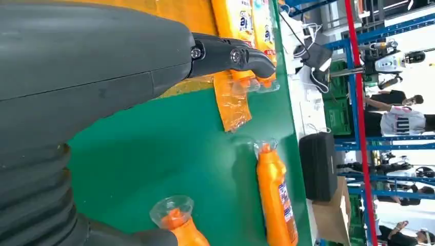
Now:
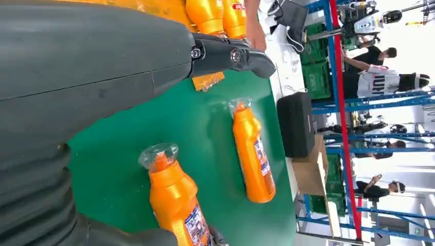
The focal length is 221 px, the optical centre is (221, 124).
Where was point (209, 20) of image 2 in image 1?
hidden
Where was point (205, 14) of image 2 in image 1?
hidden
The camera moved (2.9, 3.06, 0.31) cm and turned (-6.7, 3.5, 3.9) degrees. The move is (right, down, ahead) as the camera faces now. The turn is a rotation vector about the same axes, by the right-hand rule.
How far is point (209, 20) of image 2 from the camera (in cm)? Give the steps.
Match in image 1: hidden, so can't triangulate
Depth: about 44.5 cm
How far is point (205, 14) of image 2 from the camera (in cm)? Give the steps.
Match in image 1: hidden, so can't triangulate
Depth: about 43.7 cm
